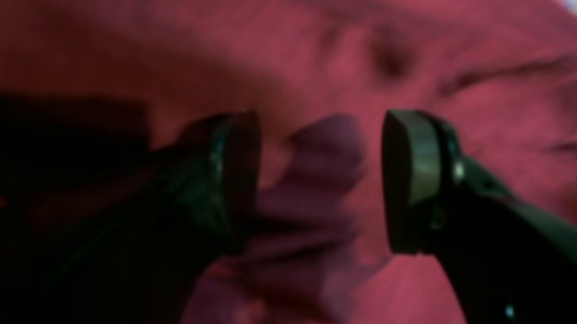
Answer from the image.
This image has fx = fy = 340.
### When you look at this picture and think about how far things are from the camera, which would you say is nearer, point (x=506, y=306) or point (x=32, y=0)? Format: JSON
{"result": "point (x=506, y=306)"}

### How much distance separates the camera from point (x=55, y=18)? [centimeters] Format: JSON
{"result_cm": 13.1}

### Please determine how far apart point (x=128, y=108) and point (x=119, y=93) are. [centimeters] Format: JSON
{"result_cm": 0.7}

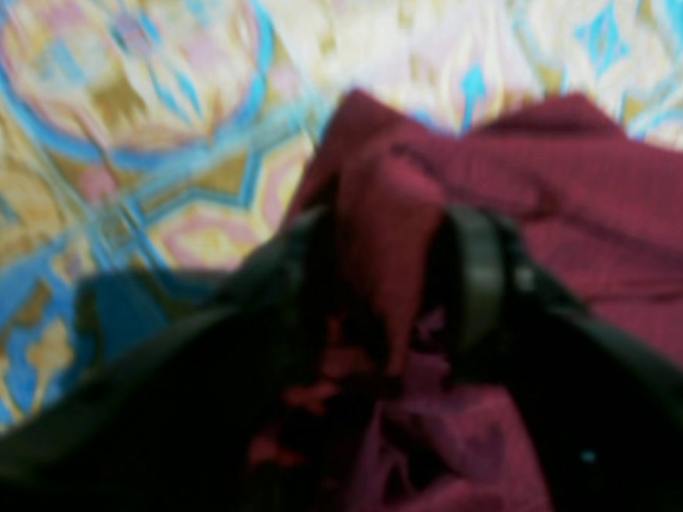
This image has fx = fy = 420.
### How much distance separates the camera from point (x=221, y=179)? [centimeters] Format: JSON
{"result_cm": 15.0}

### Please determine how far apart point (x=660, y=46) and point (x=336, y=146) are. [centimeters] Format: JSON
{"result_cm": 17.4}

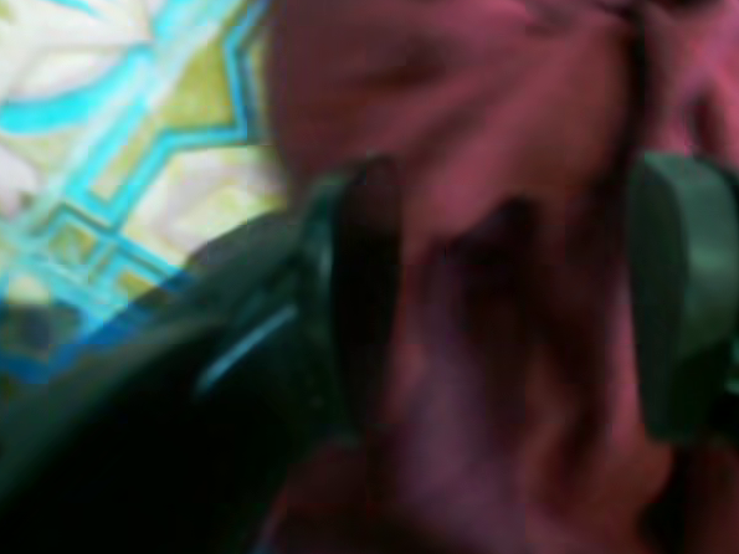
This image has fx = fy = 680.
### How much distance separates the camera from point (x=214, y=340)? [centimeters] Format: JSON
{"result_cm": 8.2}

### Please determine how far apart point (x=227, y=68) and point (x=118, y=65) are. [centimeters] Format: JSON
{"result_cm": 2.1}

